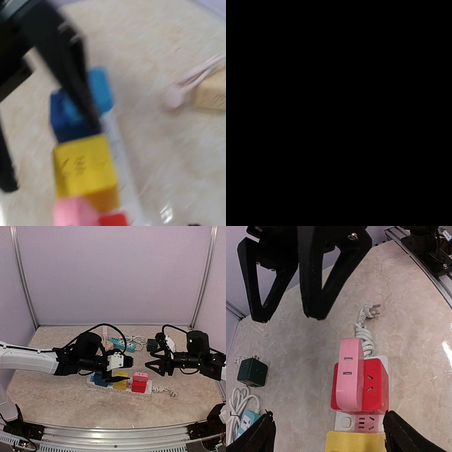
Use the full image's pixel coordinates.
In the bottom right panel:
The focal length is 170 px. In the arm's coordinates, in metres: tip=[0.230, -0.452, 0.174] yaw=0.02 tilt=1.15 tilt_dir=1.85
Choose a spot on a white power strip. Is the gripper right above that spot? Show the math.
White power strip: pixel (360, 421)
Spot straight below the gripper: (384, 429)
Error right in the image ≈ -0.027 m
Error up in the image ≈ 0.016 m
Image right, in the arm's axes = (cos(yaw), sin(yaw)) = (cos(0.02), sin(0.02)) = (1.000, 0.020)
Image up, in the arm's axes = (-sin(yaw), cos(yaw)) = (-0.020, 1.000)
Move = error right × image right + error up × image up = -0.027 × (1.000, 0.020) + 0.016 × (-0.020, 1.000) = (-0.027, 0.015) m
New position = tip + move = (0.230, -0.452) + (-0.027, 0.015) = (0.203, -0.437) m
Distance to move = √((-0.027)² + 0.015²) = 0.031 m
Lined up (within 0.02 m)? 0.031 ≥ 0.02, so no
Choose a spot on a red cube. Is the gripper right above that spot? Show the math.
Red cube: pixel (375, 386)
Spot straight below the gripper: (384, 429)
Error right in the image ≈ 0.014 m, after correcting for the viewing angle (in raw pixels, the point is left of the landing spot)
Error up in the image ≈ 0.043 m
Image right, in the arm's axes = (cos(yaw), sin(yaw)) = (cos(0.02), sin(0.02)) = (1.000, 0.020)
Image up, in the arm's axes = (-sin(yaw), cos(yaw)) = (-0.020, 1.000)
Move = error right × image right + error up × image up = 0.014 × (1.000, 0.020) + 0.043 × (-0.020, 1.000) = (0.013, 0.043) m
New position = tip + move = (0.230, -0.452) + (0.013, 0.043) = (0.243, -0.409) m
Distance to move = √(0.013² + 0.043²) = 0.045 m
Lined up (within 0.02 m)? 0.045 ≥ 0.02, so no
